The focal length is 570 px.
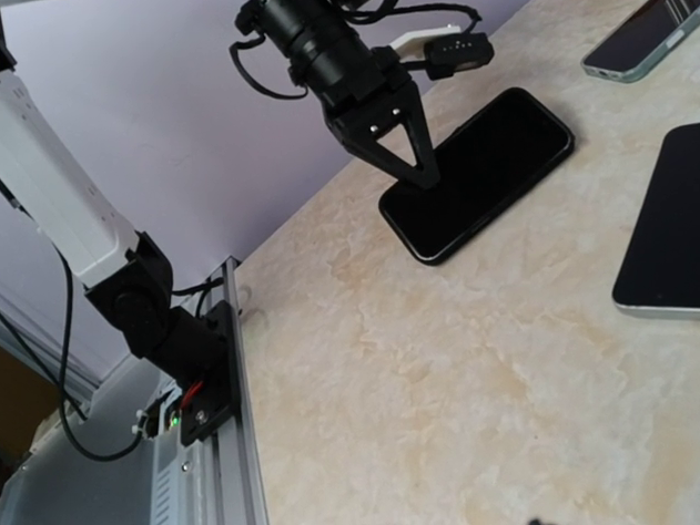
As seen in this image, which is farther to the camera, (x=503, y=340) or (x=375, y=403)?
(x=375, y=403)

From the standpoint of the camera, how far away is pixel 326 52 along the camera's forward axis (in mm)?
412

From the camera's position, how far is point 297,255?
0.614 metres

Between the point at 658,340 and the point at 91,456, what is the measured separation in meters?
0.591

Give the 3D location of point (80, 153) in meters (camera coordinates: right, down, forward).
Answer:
(-0.334, -0.136, 0.654)

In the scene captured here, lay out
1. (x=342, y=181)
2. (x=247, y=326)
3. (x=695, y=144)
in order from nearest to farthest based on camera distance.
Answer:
(x=695, y=144) → (x=247, y=326) → (x=342, y=181)

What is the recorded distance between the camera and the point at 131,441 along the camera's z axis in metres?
0.583

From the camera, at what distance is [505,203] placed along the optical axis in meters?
0.409

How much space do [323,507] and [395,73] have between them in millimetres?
306

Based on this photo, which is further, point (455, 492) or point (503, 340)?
point (503, 340)

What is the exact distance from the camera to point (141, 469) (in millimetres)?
521

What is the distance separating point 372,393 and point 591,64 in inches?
12.87

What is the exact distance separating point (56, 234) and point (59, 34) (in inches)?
11.78

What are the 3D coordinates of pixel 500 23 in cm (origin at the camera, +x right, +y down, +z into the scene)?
(20.1, -31.7, 70.5)

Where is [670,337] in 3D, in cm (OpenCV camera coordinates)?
(15.6, 3.6, 25.3)

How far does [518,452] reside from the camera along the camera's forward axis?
271 millimetres

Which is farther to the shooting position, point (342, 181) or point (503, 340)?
point (342, 181)

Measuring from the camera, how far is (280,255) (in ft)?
2.119

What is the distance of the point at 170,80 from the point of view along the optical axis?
0.645 meters

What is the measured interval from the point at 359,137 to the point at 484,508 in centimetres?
27.0

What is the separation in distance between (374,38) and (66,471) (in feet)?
2.225

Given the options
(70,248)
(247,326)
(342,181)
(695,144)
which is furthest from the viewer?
(342,181)

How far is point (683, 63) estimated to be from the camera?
0.377m
